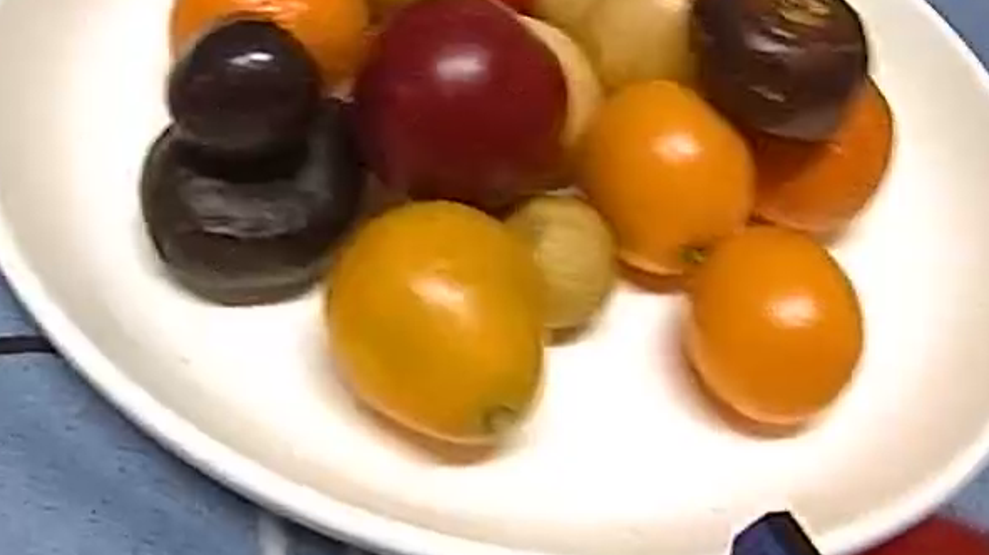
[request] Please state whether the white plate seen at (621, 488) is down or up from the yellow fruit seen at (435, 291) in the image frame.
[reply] down
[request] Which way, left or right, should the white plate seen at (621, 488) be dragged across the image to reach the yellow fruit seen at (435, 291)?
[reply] left
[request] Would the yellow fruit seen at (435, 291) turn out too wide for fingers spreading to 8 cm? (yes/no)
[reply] no
